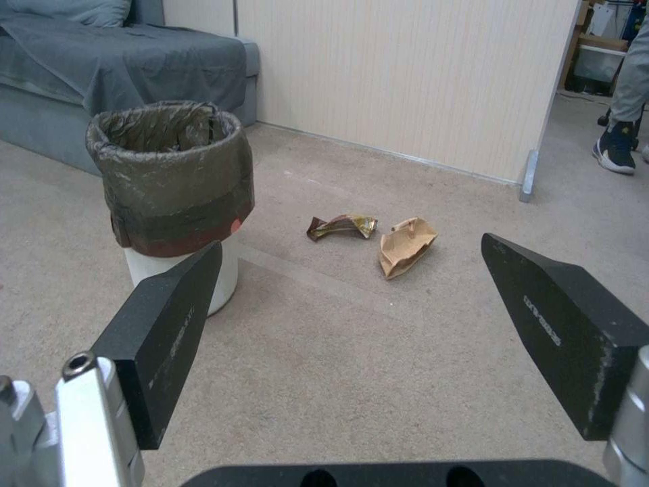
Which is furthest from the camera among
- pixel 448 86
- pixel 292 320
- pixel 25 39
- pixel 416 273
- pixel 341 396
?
pixel 448 86

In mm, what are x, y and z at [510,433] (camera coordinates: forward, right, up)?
(521, 298, -227)

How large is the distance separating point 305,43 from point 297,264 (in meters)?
1.00

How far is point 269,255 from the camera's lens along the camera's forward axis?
0.84 m

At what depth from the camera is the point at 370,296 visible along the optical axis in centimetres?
74.7

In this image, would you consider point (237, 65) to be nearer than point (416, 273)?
No

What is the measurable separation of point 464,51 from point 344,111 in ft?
1.75

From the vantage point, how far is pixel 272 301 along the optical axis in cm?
71.1

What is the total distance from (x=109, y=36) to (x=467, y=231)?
4.470ft

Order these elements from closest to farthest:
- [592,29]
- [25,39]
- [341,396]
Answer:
[341,396], [25,39], [592,29]

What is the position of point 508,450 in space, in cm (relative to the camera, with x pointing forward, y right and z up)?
(50.0, 28.3, -23.9)

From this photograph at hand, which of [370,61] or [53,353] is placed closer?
[53,353]

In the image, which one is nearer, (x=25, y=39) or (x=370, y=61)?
(x=25, y=39)

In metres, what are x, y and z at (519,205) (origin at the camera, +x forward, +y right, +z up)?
(1.187, 0.710, 0.107)

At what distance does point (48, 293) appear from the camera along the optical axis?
67.4 cm

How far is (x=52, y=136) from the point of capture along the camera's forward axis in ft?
3.75

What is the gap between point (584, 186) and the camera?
1.38m

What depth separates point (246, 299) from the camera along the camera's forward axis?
709 millimetres

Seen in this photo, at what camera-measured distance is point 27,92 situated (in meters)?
1.11

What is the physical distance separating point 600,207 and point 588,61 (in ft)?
9.99

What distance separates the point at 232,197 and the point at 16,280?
0.53 meters

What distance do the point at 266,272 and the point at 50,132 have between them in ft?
3.15

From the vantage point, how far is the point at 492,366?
61.9 cm
